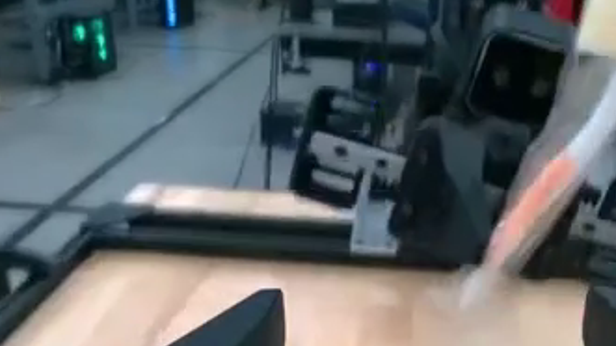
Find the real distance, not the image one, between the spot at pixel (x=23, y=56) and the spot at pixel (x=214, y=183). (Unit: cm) 241.1 cm
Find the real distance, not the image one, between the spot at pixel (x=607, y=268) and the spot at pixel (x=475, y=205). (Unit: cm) 10.2 cm
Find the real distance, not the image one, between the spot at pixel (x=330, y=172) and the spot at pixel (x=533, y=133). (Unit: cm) 10.1 cm
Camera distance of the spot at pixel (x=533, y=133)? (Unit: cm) 28.5 cm
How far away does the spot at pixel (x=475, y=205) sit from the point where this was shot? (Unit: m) 0.222 m
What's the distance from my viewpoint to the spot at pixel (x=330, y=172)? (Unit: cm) 30.1 cm
